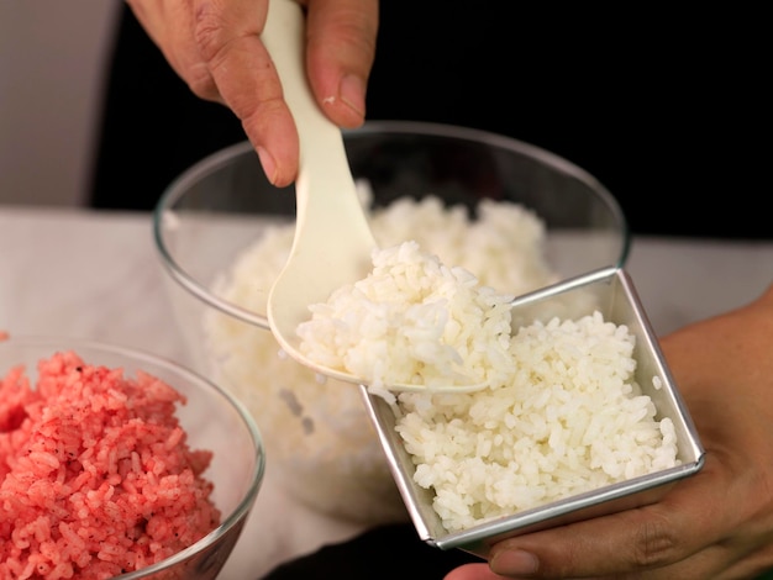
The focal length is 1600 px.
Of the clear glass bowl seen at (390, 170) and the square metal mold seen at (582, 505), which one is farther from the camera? It's the clear glass bowl.
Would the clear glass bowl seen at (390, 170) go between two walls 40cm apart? yes
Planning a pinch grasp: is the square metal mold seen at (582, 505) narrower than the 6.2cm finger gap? no
